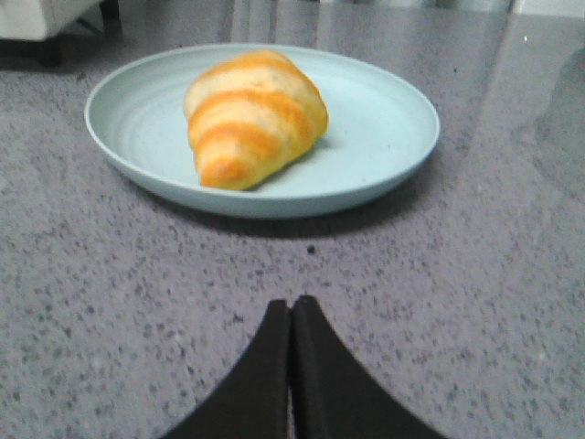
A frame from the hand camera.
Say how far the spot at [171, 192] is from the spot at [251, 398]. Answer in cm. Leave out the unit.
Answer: 14.2
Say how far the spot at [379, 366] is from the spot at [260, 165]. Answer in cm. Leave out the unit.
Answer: 11.6
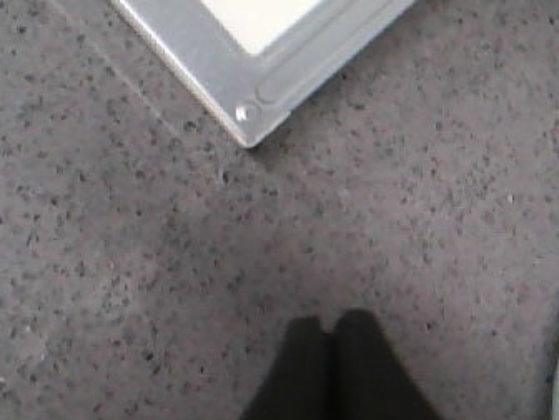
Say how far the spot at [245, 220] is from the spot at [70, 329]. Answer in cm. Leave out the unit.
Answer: 6.8
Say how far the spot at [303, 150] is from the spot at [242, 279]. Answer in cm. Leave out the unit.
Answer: 5.3
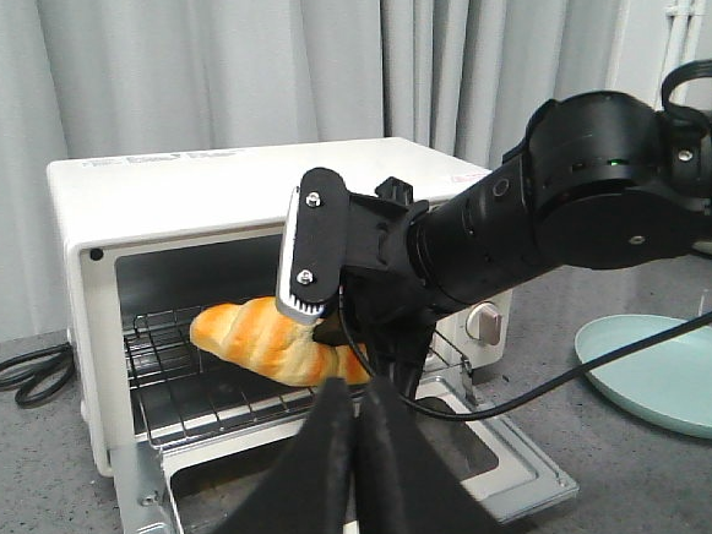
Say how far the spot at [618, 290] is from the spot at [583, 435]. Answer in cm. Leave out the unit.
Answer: 32.1
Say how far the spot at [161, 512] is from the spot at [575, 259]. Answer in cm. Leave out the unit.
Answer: 29.3
